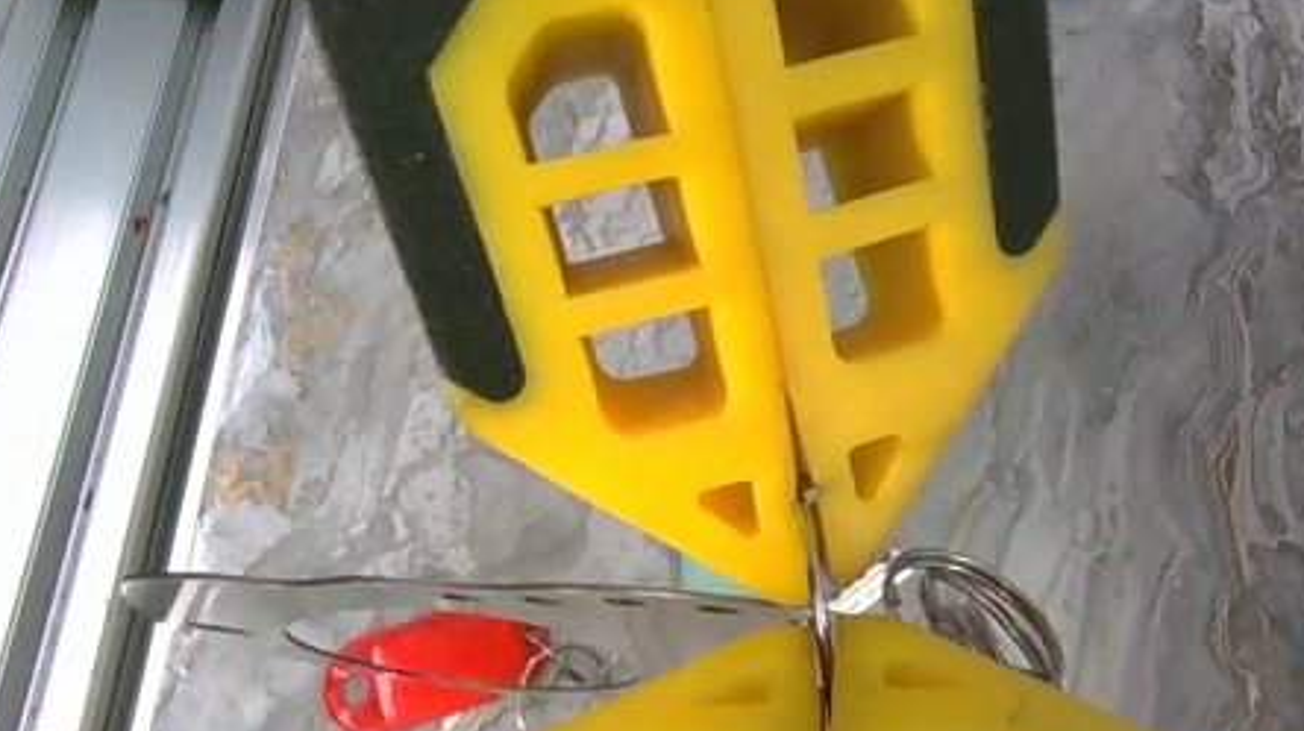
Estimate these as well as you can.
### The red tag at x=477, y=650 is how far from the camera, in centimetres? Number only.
25.1

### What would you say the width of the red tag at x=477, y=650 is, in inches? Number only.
0.8

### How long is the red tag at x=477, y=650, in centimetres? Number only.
4.7

